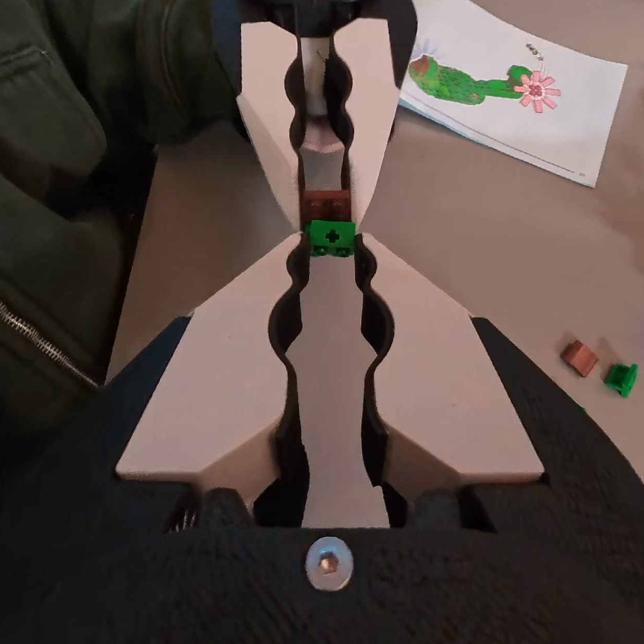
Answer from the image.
The bench at x=509, y=251 sits 27.8cm from the camera.
The green brick at x=331, y=238 appears at a camera distance of 14.7cm.
In terms of distance to the camera, between pixel x=514, y=214 and pixel x=209, y=363 the larger belongs to pixel x=514, y=214.
The distance between the lens and pixel x=441, y=245 is 27.8cm.
The direct distance between the bench at x=509, y=251 and the green brick at x=331, y=238 works out to 18.3cm.
In this image, the depth of pixel x=220, y=560 is roughly 5.5cm.
The estimated depth of pixel x=56, y=133 from the camera is 21.5cm.
Pixel x=239, y=400 lies at roughly 7.8cm from the camera.
